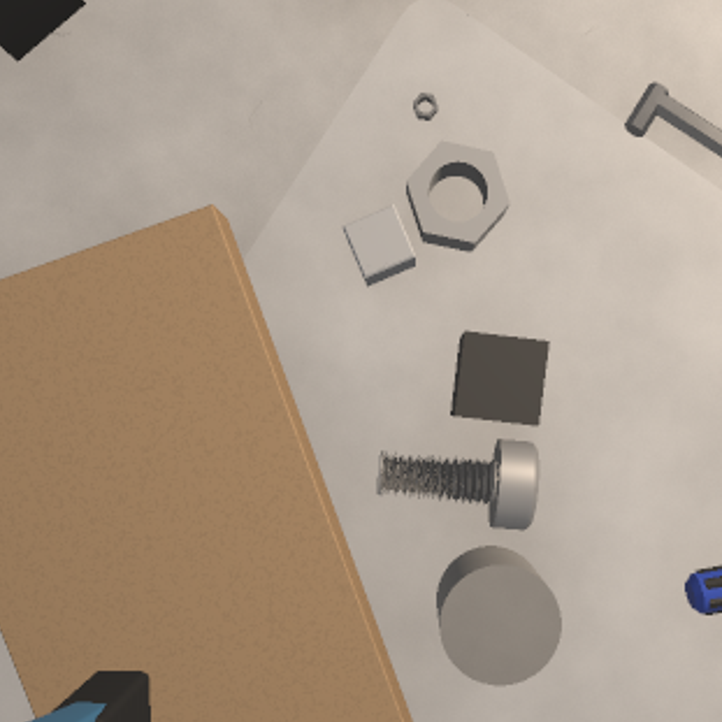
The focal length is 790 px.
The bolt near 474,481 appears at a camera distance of 0.323 metres.
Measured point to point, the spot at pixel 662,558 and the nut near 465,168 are 0.194 metres apart.
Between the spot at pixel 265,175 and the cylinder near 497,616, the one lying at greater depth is the spot at pixel 265,175.
